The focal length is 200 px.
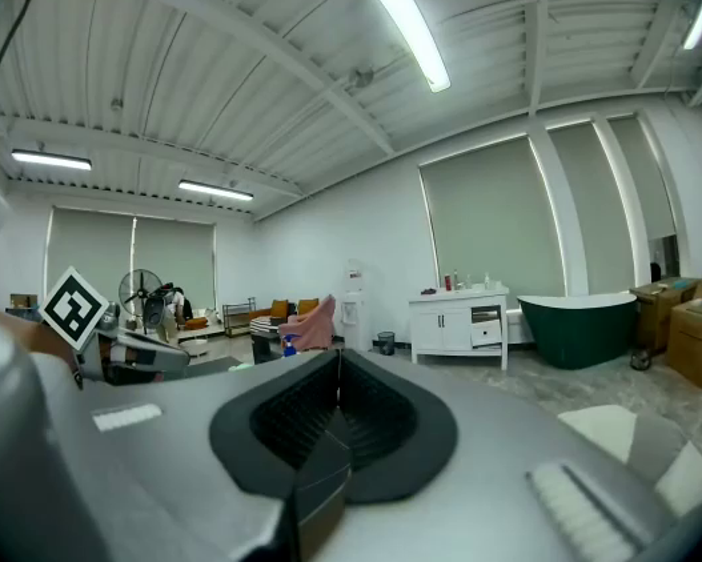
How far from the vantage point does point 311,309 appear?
3681 mm

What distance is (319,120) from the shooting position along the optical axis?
200.2cm

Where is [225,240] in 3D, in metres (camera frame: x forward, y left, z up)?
(4.414, 3.105, 0.950)

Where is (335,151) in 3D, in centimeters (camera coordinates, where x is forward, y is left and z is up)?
(271.0, 23.7, 199.5)

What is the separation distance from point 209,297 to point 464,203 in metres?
5.432

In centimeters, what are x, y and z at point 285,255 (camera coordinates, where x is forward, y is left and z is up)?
(424.2, 142.9, 55.3)

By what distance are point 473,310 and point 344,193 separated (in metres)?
2.737

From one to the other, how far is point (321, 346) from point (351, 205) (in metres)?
2.296

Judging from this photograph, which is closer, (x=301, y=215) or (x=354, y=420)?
(x=354, y=420)

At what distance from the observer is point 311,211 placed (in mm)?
3808

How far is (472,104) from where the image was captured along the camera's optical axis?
1.780m

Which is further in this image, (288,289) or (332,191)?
(288,289)

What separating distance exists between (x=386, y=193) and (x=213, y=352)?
3.931 metres

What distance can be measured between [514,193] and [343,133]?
2.431m

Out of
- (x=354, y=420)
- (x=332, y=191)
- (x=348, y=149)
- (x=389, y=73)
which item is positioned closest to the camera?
(x=354, y=420)

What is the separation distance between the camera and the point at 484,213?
2270 mm

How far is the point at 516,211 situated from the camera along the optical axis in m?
2.050

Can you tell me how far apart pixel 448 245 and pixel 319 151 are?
2.356 metres

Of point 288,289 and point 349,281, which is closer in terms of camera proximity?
point 349,281

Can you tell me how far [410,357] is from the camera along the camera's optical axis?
2463mm

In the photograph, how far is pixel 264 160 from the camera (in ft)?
8.741

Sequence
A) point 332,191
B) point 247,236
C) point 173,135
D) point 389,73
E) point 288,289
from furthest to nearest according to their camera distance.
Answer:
point 247,236 → point 288,289 → point 332,191 → point 173,135 → point 389,73

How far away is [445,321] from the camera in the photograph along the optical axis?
202.6 cm
